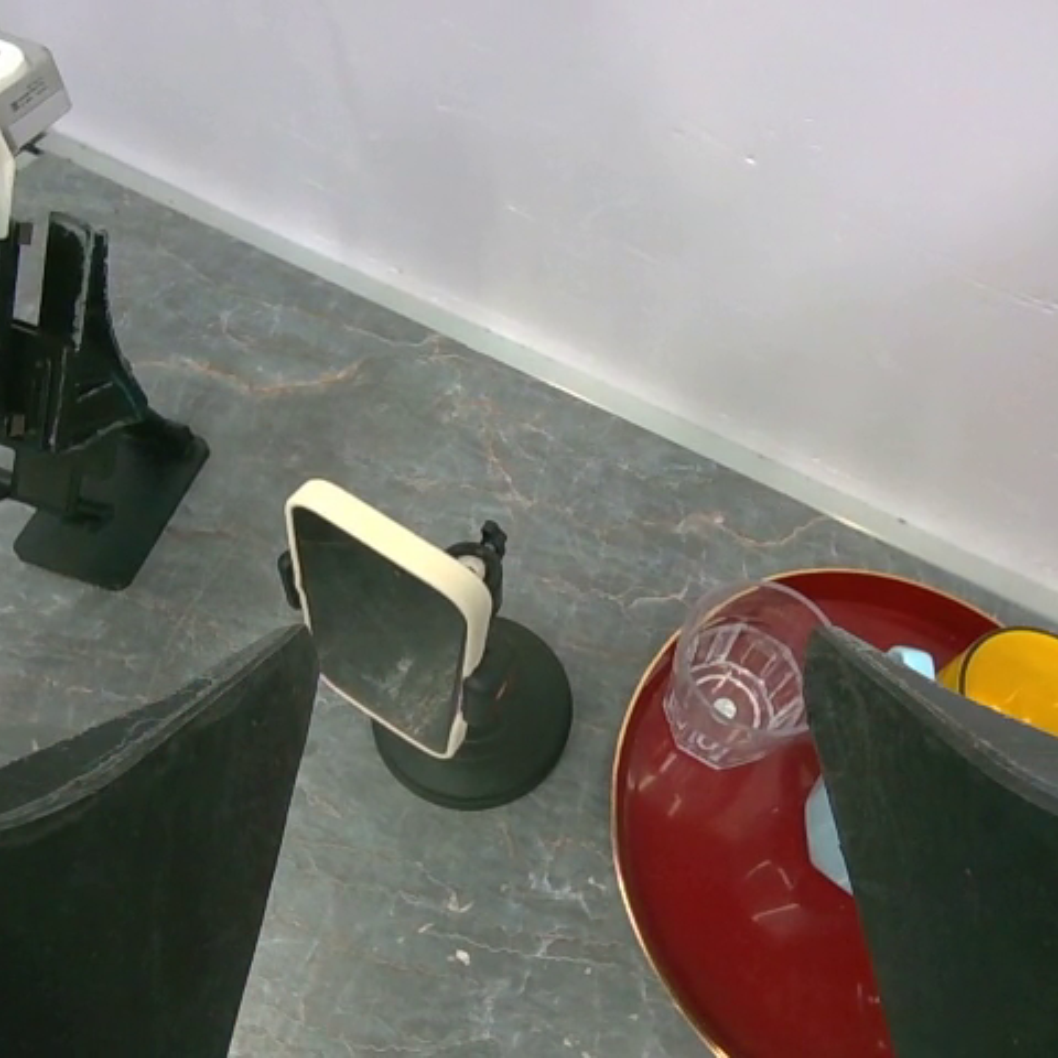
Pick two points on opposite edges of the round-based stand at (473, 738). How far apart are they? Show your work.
Real span ≈ 10.6 cm
Edge pixels: (413, 791), (560, 664)
Span in the image = √((560 − 413)² + (791 − 664)²) = 194 px
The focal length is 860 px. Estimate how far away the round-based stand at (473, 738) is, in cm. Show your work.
Distance = focal length × real span ÷ span in the image = 860 × 10.6 ÷ 194 = 47.0 cm
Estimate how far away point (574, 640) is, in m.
0.52
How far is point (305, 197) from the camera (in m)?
0.64
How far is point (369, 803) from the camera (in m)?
0.46
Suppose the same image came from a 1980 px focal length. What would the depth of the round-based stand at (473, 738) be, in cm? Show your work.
Distance = focal length × real span ÷ span in the image = 1980 × 10.6 ÷ 194 = 108.2 cm
